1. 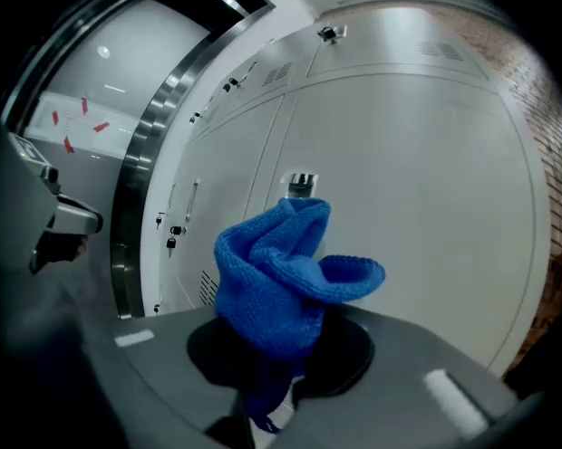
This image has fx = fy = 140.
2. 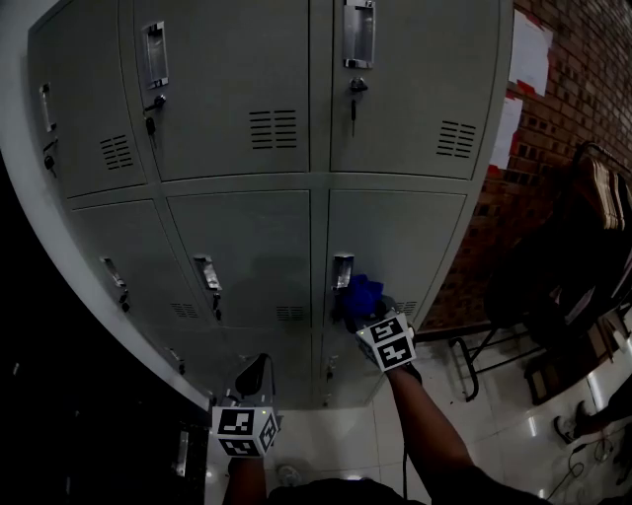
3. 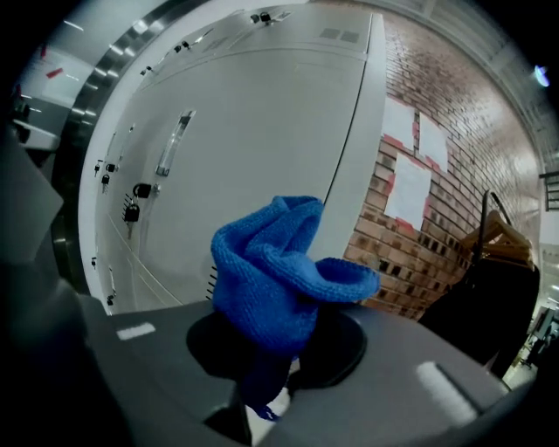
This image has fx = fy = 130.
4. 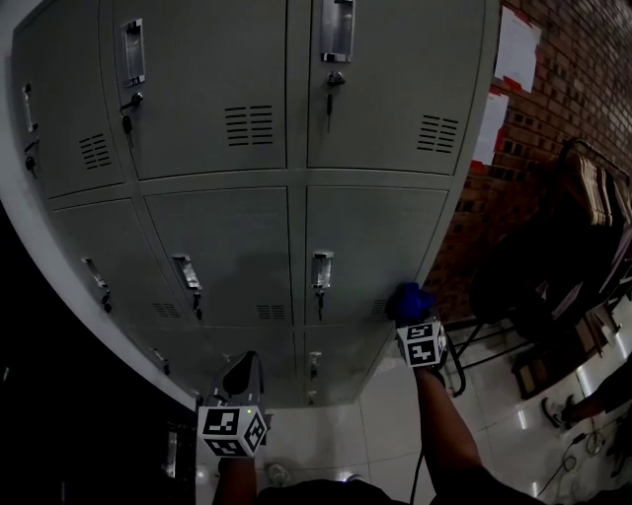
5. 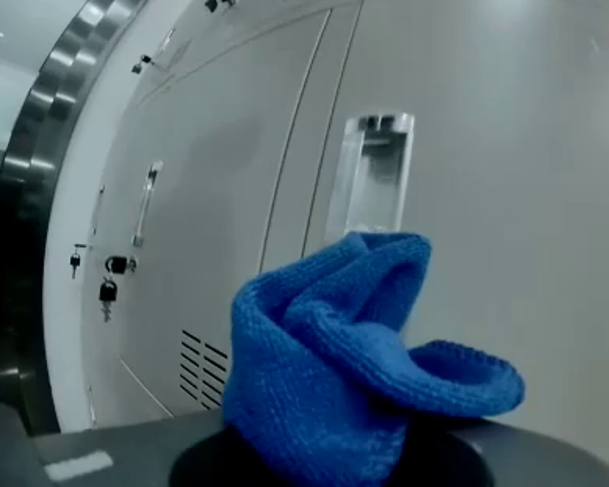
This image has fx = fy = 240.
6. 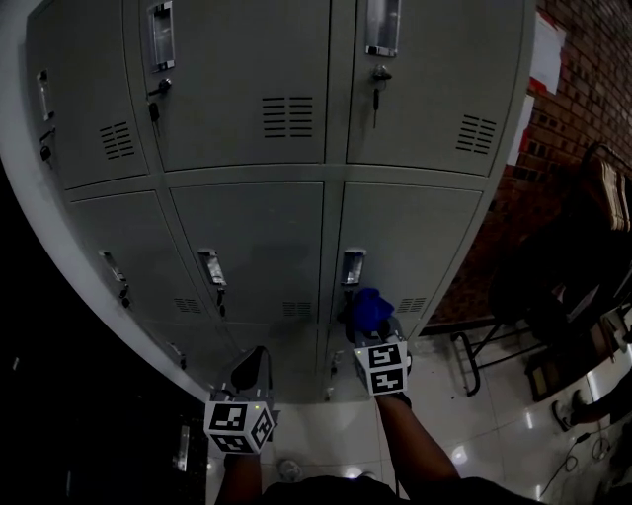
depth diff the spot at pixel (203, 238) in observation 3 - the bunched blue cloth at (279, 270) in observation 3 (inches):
3.0
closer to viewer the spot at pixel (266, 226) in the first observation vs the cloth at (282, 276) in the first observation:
cloth at (282, 276) in the first observation
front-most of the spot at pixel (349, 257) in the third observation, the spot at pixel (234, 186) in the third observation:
spot at pixel (234, 186) in the third observation
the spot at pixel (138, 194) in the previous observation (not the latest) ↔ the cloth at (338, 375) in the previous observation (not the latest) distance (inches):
14.5
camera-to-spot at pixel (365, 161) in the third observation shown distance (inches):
3.8
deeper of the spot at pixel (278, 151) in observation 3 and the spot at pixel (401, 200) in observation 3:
spot at pixel (401, 200) in observation 3
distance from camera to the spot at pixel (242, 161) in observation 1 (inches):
7.8
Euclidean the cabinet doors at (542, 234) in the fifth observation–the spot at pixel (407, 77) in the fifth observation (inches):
4.8
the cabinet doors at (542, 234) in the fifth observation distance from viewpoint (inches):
3.0
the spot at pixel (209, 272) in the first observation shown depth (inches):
8.2
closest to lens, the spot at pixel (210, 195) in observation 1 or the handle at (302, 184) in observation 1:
handle at (302, 184) in observation 1
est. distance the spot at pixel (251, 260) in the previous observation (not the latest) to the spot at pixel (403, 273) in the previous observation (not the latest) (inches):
4.5
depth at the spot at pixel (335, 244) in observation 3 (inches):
4.1
